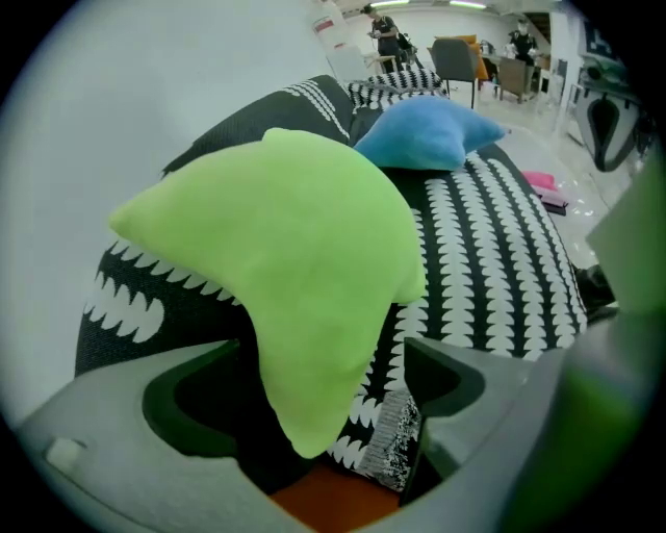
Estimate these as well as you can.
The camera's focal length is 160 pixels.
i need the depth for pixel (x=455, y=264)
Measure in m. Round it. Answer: 0.23
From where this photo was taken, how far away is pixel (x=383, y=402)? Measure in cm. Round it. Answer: 18
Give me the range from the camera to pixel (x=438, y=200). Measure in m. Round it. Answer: 0.30
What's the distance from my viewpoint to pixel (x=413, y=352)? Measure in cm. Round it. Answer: 9
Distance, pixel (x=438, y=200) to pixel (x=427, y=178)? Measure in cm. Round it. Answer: 9
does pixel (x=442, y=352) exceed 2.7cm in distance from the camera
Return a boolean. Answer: True
